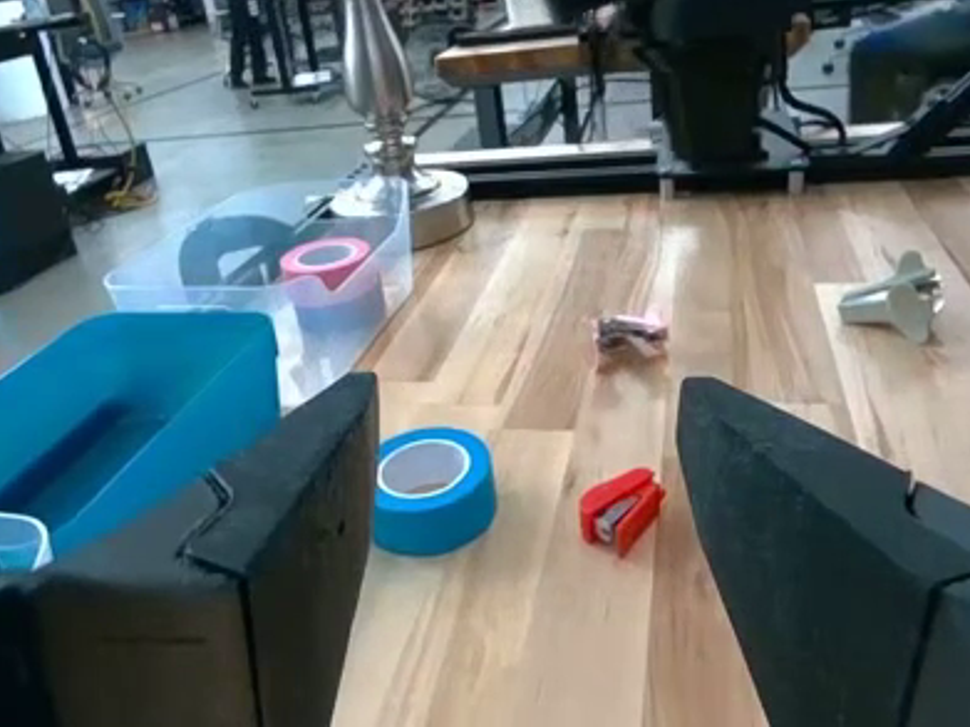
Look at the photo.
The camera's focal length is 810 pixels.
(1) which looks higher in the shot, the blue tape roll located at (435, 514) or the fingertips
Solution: the fingertips
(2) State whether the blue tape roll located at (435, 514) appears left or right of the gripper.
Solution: left
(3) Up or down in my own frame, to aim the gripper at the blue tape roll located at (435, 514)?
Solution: down
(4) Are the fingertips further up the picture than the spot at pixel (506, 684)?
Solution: yes
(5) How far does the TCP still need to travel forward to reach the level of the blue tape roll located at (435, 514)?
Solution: 19.6 centimeters
